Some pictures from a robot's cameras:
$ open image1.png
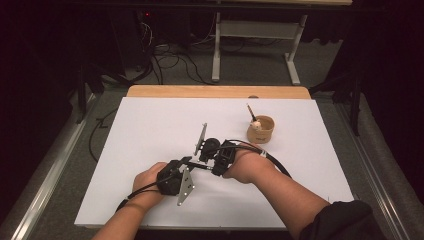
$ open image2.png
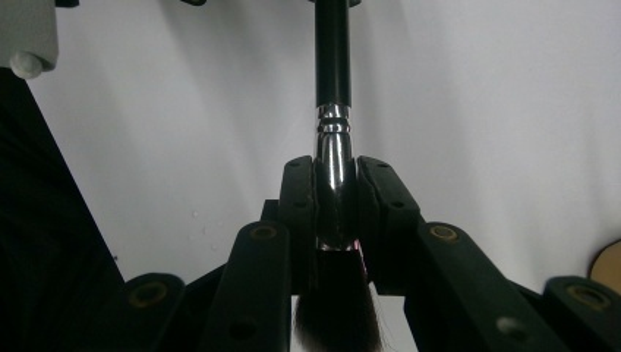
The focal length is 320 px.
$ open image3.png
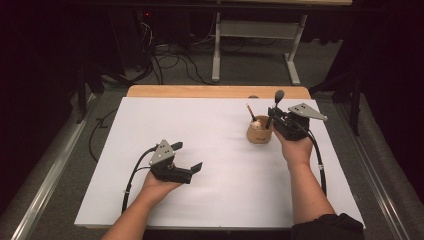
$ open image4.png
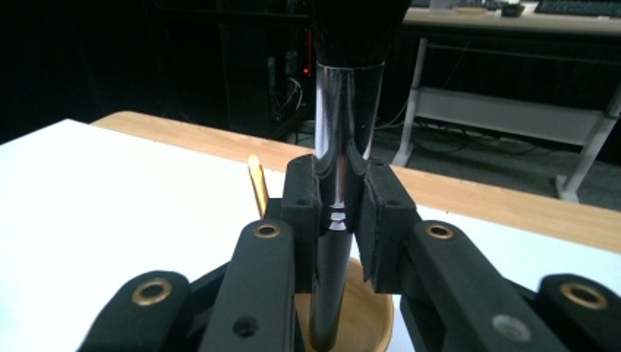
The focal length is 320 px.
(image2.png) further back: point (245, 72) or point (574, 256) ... Point (574, 256)
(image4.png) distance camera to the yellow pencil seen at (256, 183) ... 17.3 centimeters
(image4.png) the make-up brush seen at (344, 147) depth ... 8.6 centimeters
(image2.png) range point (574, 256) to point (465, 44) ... 15.6 centimeters
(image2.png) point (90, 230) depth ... 25.0 centimeters
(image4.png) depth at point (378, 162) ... 10.3 centimeters
